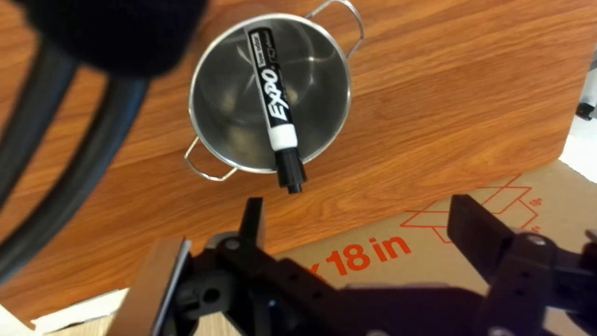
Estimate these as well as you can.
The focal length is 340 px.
the marker span:
101 millimeters
gripper opening for the marker:
15 millimeters
the silver pot-the marker closer to camera:
the marker
